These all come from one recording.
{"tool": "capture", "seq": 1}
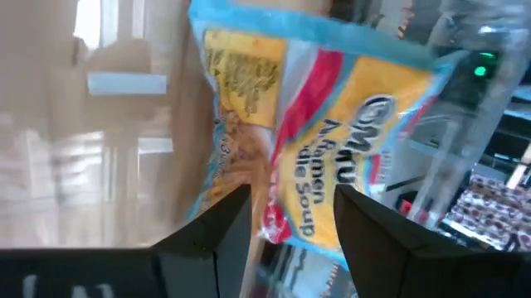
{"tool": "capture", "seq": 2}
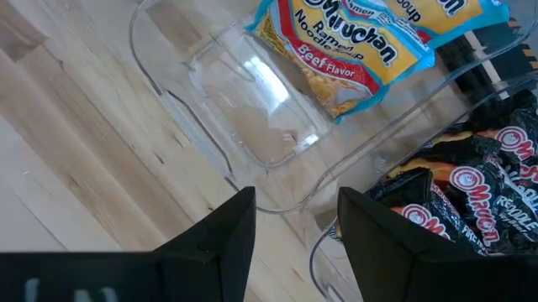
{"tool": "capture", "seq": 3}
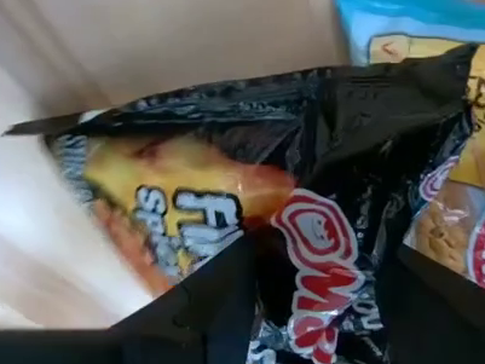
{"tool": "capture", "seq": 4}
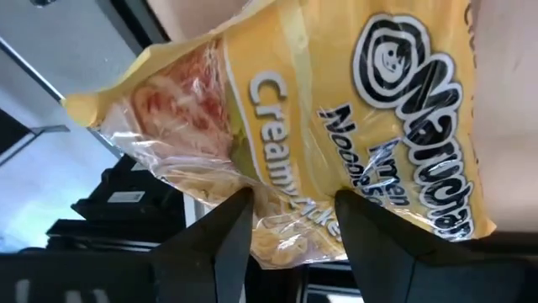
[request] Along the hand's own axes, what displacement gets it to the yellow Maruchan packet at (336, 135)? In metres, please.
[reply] right 0.009 m, up 0.031 m, back 0.015 m
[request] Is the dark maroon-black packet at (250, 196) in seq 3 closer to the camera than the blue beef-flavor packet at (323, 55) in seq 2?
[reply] yes
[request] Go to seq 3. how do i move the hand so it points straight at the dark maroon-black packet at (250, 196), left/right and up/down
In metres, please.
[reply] left 0.017 m, up 0.021 m
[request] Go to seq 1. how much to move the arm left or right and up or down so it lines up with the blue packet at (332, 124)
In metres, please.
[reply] right 0.018 m, up 0.023 m
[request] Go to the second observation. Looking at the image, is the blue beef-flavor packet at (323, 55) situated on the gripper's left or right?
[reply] right
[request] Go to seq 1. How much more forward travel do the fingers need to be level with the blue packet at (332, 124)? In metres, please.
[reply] 0.026 m
